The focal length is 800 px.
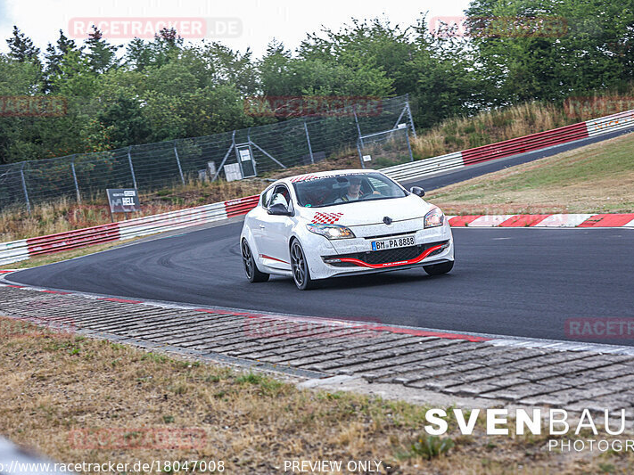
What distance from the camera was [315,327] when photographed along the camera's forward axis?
7.65m

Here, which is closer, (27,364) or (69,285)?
(27,364)

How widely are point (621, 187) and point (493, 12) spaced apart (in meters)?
34.7

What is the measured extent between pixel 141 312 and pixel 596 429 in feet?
24.2

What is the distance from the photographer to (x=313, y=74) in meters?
49.3

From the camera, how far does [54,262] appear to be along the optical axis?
25951 millimetres

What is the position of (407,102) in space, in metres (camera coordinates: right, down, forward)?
(4.62, -6.91, 41.04)

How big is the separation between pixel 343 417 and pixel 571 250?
8106mm

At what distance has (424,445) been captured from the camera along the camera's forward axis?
368 centimetres

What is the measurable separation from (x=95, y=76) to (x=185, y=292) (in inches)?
2566

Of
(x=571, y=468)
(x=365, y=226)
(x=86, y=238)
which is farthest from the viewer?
(x=86, y=238)

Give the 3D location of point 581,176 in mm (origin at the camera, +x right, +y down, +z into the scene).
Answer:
(8480, -1970, 25496)

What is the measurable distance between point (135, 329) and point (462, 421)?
18.1 ft

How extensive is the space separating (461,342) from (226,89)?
42611mm

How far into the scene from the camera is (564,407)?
4213mm

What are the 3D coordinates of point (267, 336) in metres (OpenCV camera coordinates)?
(-0.46, 0.92, 7.47)

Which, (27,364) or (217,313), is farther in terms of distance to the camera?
(217,313)

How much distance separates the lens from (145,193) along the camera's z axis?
121 feet

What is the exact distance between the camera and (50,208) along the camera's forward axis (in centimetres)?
3505

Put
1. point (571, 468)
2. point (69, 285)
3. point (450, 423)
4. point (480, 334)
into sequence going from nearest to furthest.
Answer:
point (571, 468) < point (450, 423) < point (480, 334) < point (69, 285)

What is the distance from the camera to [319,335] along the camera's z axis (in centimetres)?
722

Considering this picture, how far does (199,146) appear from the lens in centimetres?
3865
